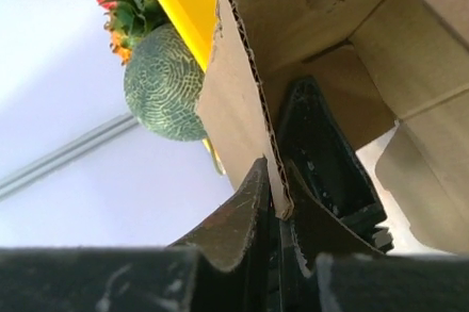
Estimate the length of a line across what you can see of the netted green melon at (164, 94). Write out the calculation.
Actual size ≈ 10.6 cm
Endpoints: (161, 26), (166, 138)
Apparent size = √((166 − 161)² + (138 − 26)²) = 112 px
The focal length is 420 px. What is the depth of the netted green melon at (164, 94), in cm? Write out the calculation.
Distance from the camera = focal length × actual size ÷ apparent size = 420 × 10.6 ÷ 112 = 39.8 cm
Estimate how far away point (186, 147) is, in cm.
97.4
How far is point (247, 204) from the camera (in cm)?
9.9
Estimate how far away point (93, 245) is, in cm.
86.3
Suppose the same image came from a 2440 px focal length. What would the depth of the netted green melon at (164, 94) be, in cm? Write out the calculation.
Distance from the camera = focal length × actual size ÷ apparent size = 2440 × 10.6 ÷ 112 = 230.9 cm
